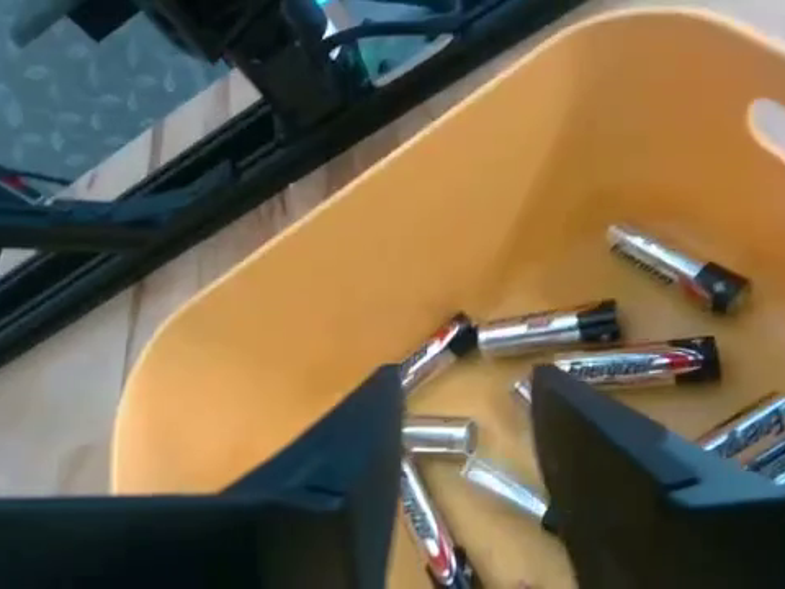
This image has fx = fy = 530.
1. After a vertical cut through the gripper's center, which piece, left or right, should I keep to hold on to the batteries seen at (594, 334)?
right
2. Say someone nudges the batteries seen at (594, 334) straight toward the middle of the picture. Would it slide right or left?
left
